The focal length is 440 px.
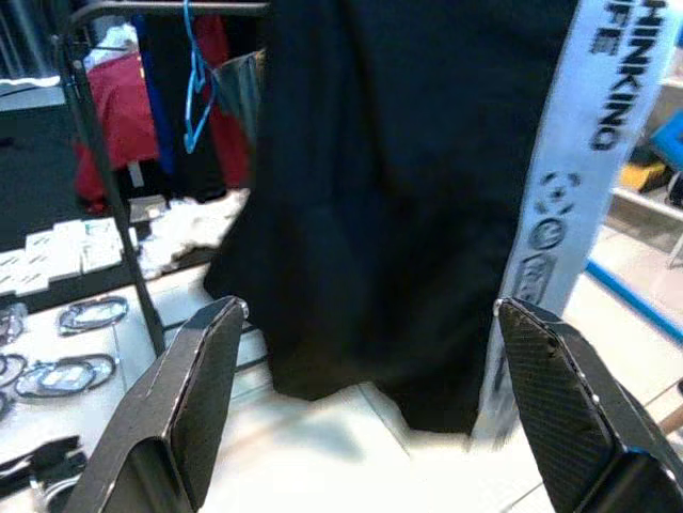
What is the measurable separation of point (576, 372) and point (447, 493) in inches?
37.82

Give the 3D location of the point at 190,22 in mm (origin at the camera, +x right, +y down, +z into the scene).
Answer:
(-227, -340, 627)

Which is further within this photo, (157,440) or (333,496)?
(333,496)

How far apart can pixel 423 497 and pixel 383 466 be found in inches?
3.94

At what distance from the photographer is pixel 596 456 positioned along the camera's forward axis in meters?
0.069

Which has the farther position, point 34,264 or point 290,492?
point 34,264

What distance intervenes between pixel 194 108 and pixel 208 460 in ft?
2.479

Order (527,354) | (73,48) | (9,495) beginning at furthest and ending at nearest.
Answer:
(9,495)
(73,48)
(527,354)

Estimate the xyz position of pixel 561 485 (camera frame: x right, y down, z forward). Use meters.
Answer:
(0.040, 0.042, 0.078)

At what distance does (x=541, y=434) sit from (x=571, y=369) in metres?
0.016

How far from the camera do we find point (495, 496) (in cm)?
89.0

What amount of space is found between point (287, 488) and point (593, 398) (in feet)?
3.105

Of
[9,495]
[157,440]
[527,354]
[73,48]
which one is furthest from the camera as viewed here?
[9,495]

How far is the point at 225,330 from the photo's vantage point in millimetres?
94

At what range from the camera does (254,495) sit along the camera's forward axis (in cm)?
86.9

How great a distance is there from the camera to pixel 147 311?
0.772 meters

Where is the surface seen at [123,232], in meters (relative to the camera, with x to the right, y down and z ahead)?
(-0.373, -0.037, 0.718)

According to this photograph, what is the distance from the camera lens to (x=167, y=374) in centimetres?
7.7

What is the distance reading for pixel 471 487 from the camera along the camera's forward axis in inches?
35.51

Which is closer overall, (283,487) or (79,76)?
(79,76)

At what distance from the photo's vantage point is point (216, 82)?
30.93 inches

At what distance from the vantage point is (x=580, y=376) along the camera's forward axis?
3.01 inches

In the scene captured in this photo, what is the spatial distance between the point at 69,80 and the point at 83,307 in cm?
86.9
